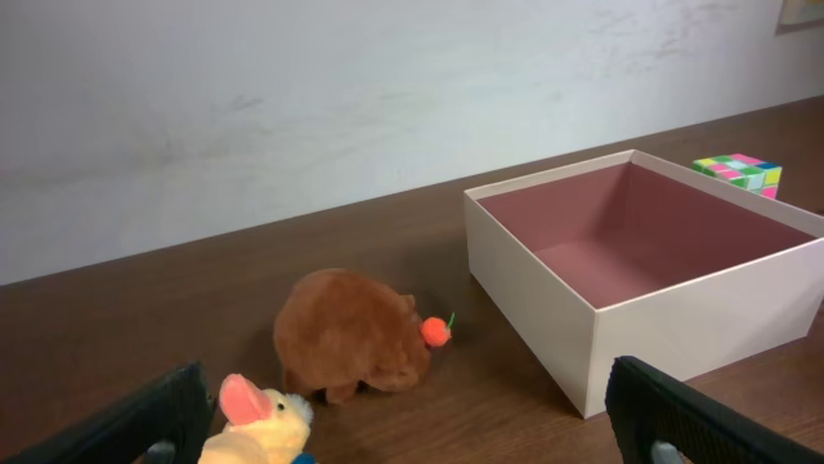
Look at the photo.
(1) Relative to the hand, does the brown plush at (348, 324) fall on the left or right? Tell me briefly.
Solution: Pretty sure it's left.
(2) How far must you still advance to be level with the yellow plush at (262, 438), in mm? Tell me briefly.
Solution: 91 mm more.
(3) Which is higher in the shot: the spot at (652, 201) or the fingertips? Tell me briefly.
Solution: In the shot, the spot at (652, 201) appears higher than the fingertips.
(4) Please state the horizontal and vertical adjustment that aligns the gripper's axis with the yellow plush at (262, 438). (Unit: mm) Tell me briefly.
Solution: Slide 87 mm to the left and 139 mm down.
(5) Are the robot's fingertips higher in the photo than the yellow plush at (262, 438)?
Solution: Yes.
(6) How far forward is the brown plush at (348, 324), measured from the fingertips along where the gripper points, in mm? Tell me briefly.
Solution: Approx. 156 mm.
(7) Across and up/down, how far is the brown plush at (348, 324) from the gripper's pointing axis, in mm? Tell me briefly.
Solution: Go 44 mm to the left and 108 mm down.
